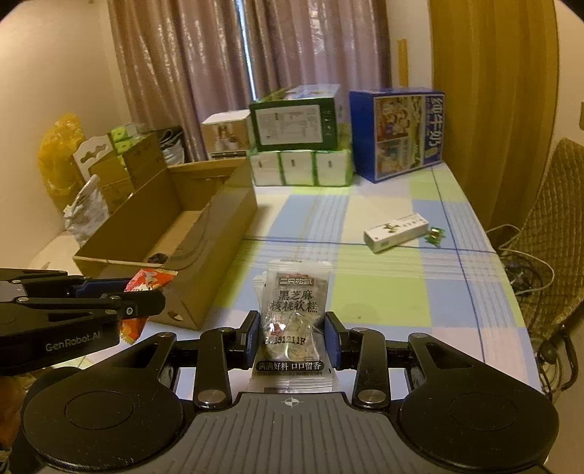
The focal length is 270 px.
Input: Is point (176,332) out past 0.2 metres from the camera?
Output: Yes
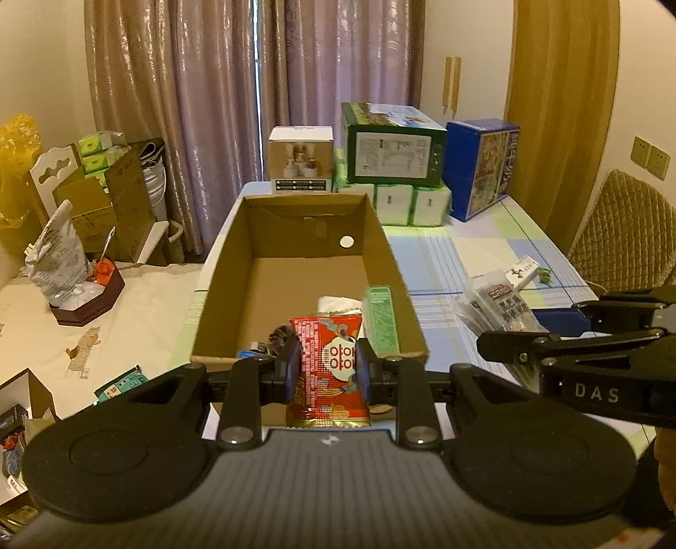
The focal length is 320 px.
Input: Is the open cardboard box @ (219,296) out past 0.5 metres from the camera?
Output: No
